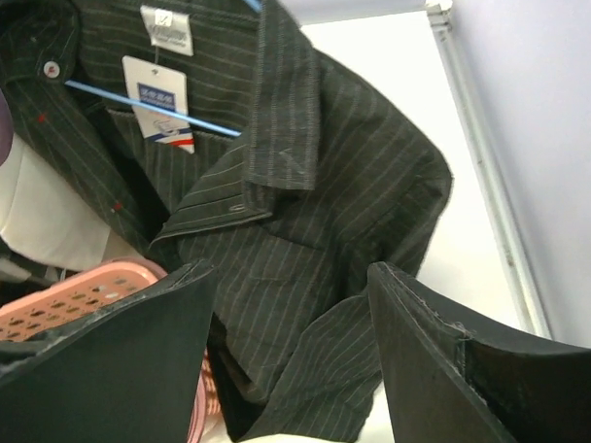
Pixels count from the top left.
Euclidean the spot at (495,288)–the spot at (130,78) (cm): 48.6
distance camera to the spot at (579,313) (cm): 44.3
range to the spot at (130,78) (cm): 28.9
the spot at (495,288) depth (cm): 50.1
